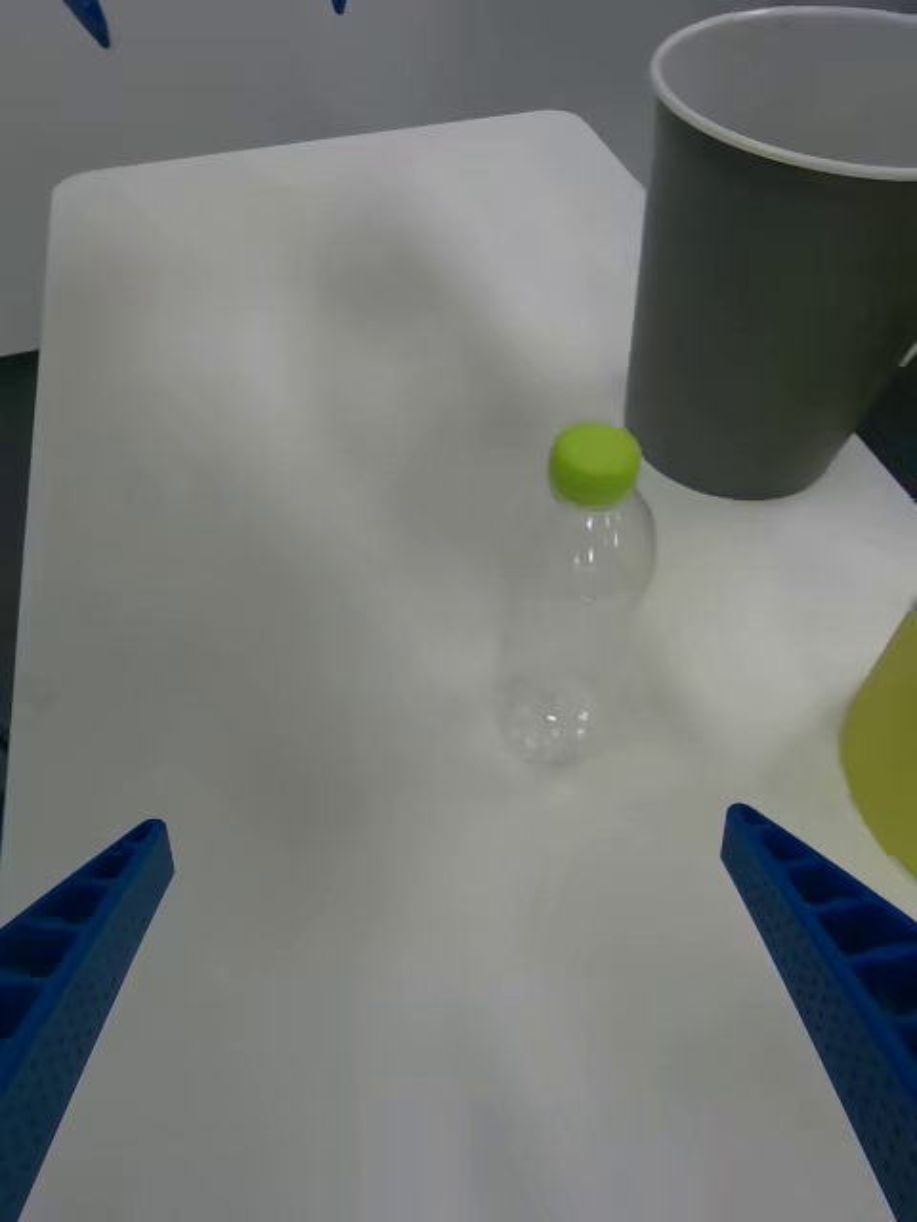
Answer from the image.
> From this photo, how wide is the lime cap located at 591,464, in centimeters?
3.0 centimeters.
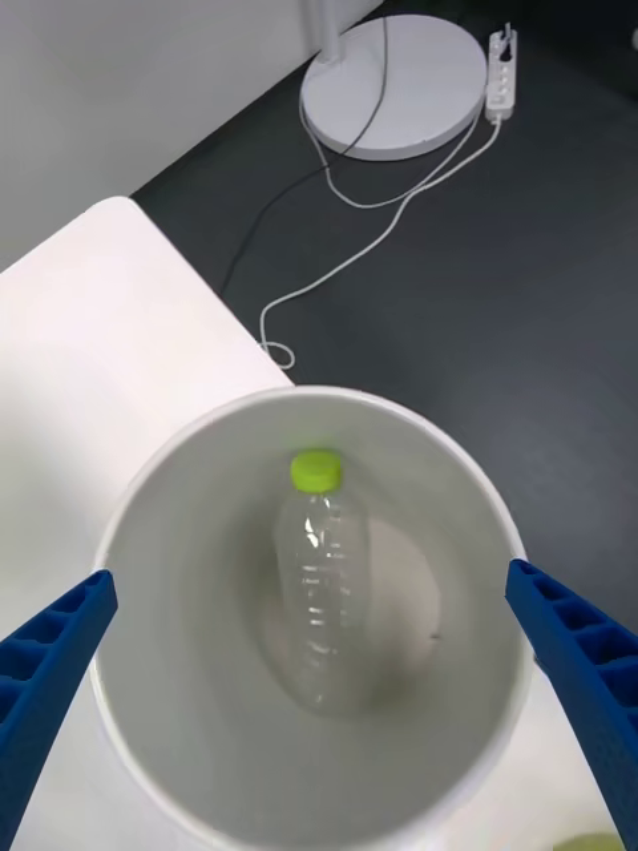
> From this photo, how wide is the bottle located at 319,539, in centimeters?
5.8 centimeters.
